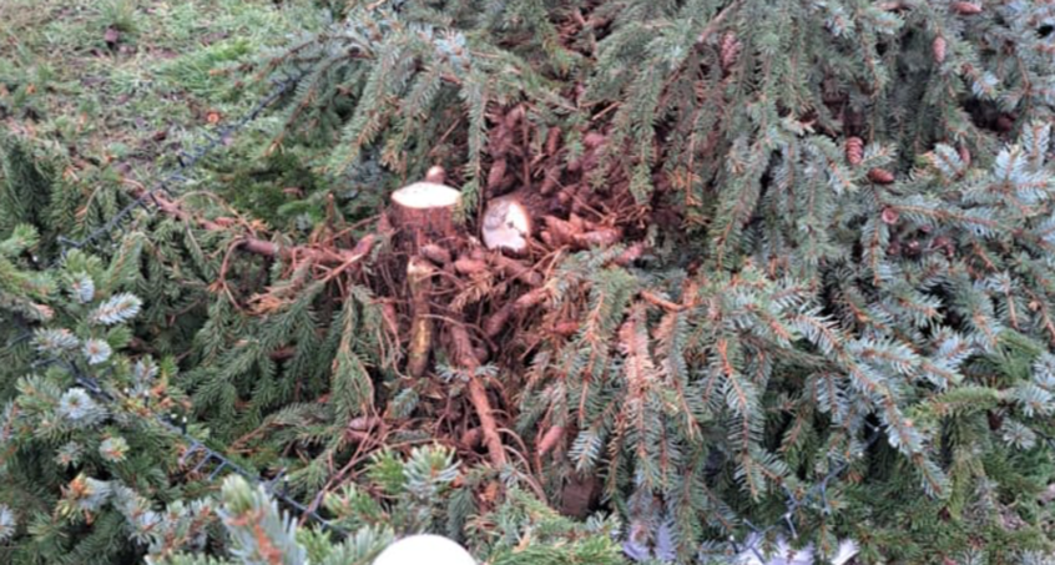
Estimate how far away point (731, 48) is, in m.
2.074
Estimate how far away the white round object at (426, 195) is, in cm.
218.2
